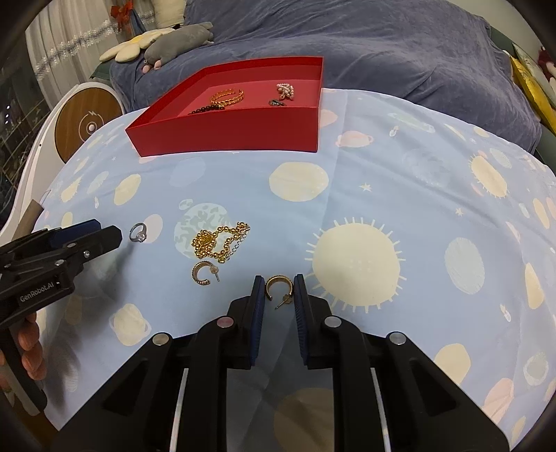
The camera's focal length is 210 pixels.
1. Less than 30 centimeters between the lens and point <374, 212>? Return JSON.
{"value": true}
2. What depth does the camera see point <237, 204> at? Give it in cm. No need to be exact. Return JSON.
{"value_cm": 17}
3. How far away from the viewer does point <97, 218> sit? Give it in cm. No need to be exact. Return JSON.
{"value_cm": 19}
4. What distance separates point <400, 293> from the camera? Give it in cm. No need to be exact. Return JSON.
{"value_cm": 12}
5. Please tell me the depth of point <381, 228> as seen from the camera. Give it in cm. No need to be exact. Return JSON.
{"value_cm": 14}
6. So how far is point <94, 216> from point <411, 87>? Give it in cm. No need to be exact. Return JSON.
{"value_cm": 90}
